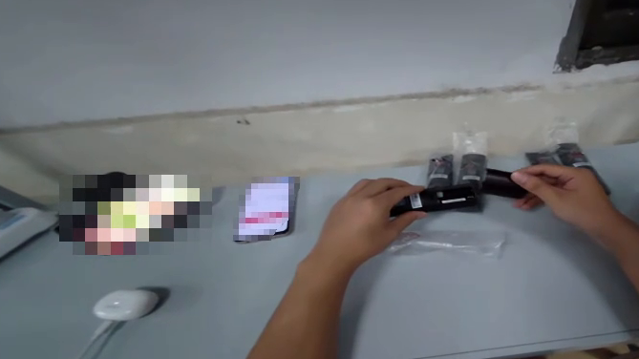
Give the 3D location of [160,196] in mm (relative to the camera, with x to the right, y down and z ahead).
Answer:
(-208, 39, 556)

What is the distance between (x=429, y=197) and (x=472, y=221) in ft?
0.287

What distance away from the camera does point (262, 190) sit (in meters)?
0.544

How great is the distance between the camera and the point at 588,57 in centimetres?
38.9

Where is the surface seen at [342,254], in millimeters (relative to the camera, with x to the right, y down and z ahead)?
(20, 100, 314)

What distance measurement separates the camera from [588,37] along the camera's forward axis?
401 millimetres

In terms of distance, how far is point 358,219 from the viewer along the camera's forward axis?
322 mm

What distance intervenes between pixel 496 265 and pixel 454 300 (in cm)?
7.7

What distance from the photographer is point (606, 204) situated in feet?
0.791

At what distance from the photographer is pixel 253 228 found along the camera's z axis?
19.56 inches

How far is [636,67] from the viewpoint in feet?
1.221

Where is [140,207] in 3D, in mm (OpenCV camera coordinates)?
(-226, 58, 546)

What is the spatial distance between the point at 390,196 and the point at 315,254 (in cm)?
11.0

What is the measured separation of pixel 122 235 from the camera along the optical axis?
1.730 ft

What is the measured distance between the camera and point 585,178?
258 mm
